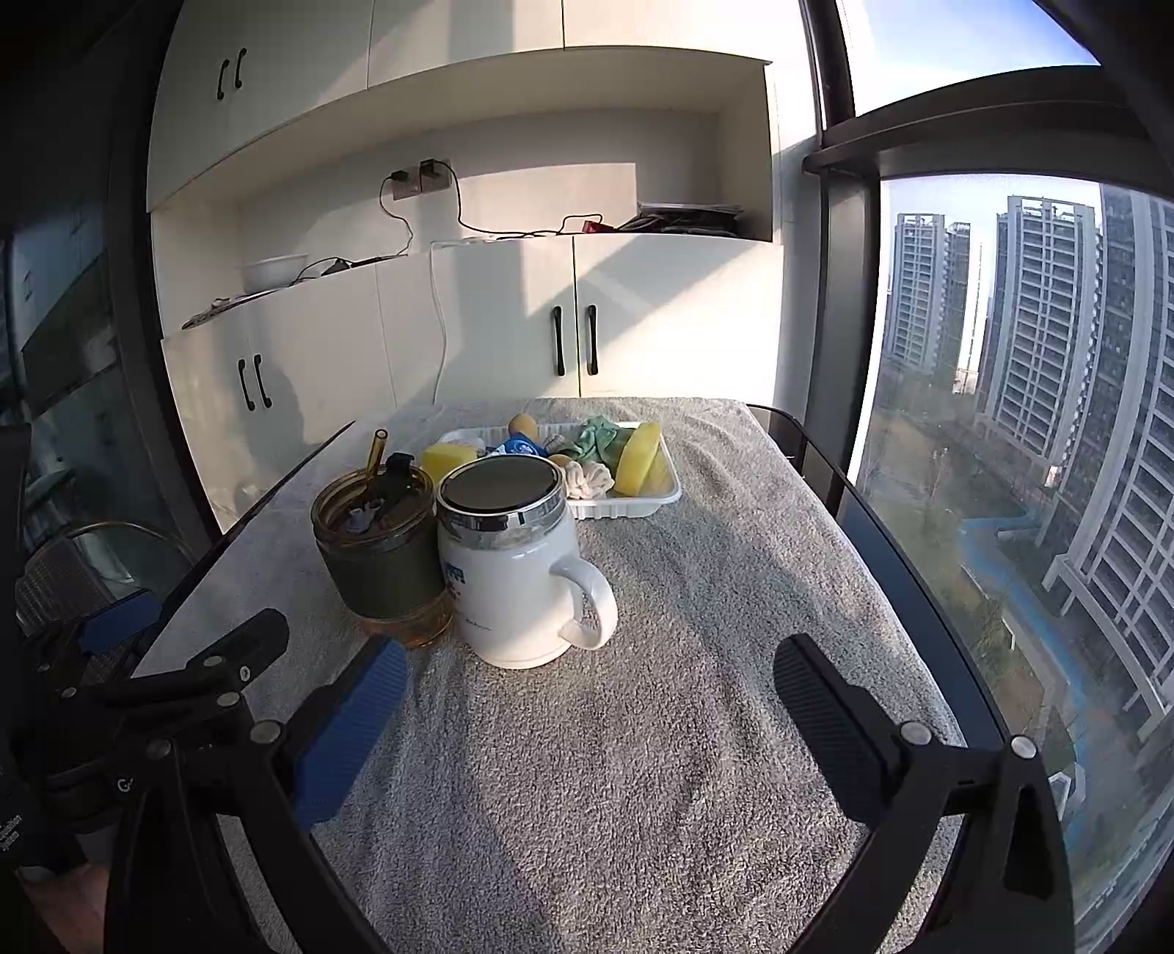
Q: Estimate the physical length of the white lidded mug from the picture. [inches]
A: Along its longest axis, the white lidded mug measures 5.5 in.
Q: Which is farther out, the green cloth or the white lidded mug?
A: Comparing the white lidded mug and the green cloth, the more distant object is the green cloth.
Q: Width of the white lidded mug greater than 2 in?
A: yes
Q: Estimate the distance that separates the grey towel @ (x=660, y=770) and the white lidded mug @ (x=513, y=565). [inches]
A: Between the grey towel and the white lidded mug, the distance is 5.6 in.
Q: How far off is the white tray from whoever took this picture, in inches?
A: From the viewpoint of this photo, the white tray is 16.0 in away.
